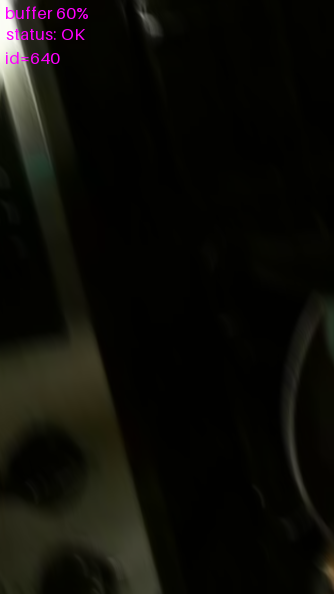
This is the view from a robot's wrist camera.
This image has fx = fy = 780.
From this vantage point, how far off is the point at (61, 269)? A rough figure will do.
44cm

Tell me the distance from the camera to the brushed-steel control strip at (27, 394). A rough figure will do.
47cm

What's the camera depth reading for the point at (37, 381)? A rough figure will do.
46cm

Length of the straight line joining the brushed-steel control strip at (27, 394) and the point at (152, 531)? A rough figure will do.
11cm

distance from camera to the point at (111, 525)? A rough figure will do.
48cm

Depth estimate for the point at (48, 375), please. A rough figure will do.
46cm

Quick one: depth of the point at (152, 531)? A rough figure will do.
48cm

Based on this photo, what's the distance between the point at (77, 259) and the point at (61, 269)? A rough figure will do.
1cm

